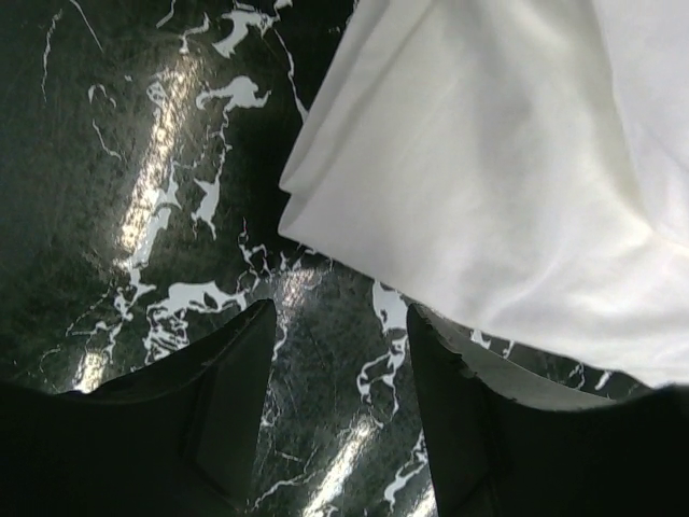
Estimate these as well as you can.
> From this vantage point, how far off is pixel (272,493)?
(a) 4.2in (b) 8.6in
b
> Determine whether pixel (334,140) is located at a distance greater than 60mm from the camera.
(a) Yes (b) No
a
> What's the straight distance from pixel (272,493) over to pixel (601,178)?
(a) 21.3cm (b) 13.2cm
a
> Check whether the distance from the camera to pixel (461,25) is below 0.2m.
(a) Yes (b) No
a
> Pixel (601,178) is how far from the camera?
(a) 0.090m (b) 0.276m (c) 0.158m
c
